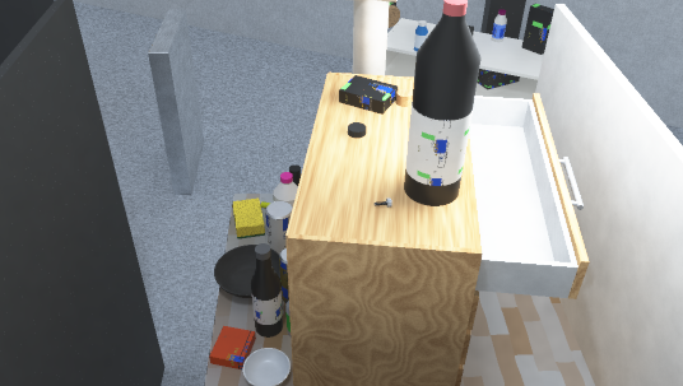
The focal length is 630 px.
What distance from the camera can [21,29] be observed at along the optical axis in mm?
1794

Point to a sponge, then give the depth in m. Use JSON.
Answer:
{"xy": [249, 218], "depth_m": 1.592}

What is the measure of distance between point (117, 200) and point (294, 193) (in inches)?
20.44

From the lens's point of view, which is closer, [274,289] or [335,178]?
[335,178]

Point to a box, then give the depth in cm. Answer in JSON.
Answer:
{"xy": [368, 94], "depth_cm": 118.4}

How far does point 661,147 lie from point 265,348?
825 millimetres

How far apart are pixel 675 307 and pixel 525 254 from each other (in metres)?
0.236

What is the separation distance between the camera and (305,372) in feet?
3.634

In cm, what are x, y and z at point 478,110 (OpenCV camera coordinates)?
(28.4, -17.2, 130.6)

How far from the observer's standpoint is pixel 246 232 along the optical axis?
1.579 metres

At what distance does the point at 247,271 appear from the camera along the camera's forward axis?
4.899ft

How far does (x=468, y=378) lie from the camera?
1.276 m

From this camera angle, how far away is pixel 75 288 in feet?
4.591

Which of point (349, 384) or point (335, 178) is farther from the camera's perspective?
point (349, 384)

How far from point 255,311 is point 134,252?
0.692 metres

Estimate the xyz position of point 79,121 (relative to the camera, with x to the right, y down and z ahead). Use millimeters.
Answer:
(-595, -162, 1426)

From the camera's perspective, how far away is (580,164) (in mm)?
1319

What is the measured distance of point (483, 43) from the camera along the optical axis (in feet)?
8.488

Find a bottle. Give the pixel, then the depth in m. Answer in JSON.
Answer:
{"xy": [441, 108], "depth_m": 0.867}

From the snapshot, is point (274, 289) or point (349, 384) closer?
point (349, 384)
